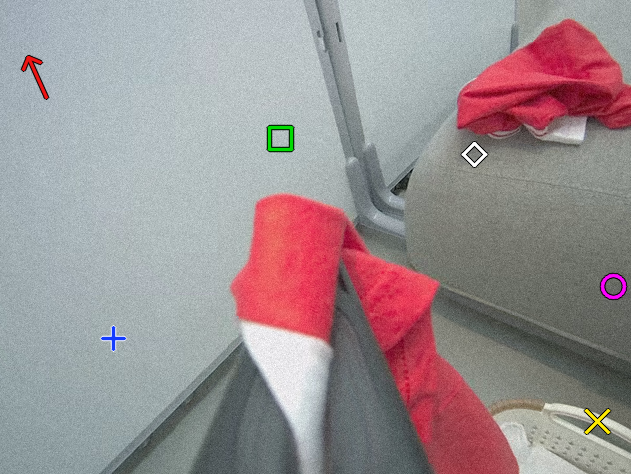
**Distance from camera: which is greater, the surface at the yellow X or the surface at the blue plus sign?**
The surface at the blue plus sign is further away.

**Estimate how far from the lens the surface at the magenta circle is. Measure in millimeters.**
I'd estimate 363mm.

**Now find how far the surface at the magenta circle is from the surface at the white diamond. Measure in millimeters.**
Around 224mm, point to point.

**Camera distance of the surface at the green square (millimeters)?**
Approximately 617mm.

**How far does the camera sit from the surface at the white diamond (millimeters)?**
That's 448mm.

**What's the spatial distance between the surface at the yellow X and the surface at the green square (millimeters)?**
Roughly 601mm.

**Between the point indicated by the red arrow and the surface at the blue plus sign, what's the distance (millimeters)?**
Roughly 400mm in a straight line.

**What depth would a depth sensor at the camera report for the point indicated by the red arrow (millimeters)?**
The camera is 341mm from the point indicated by the red arrow.

